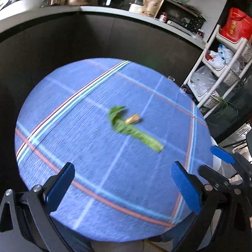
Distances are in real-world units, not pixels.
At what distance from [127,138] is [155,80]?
0.289 m

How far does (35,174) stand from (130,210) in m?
0.175

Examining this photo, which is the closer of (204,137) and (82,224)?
(82,224)

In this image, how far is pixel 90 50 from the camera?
3.010 feet

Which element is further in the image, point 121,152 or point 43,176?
point 121,152

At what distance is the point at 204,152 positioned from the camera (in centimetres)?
28.1

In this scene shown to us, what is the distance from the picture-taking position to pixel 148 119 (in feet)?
0.953

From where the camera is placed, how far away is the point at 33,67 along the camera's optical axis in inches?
15.74

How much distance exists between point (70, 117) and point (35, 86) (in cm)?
16.9

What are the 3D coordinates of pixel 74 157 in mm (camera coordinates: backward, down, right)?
(-189, 55, -91)

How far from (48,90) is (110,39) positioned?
90.4 centimetres

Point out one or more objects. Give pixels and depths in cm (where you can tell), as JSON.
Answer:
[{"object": "white shelf rack", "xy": [220, 64]}, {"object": "small tan scrap", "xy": [132, 119], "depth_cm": 26.2}, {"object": "leaf", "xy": [135, 130], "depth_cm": 25.4}, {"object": "blue striped cloth", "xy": [65, 135], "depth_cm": 20.7}, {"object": "dark counter", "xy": [45, 39]}]

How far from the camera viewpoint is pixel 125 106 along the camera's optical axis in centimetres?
29.4

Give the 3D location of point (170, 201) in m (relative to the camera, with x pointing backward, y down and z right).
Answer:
(-0.184, 0.143, 0.086)

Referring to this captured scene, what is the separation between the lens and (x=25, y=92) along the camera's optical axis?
1.276ft

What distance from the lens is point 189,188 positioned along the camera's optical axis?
7.2 cm

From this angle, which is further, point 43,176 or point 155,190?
point 155,190

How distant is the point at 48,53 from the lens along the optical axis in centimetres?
48.9
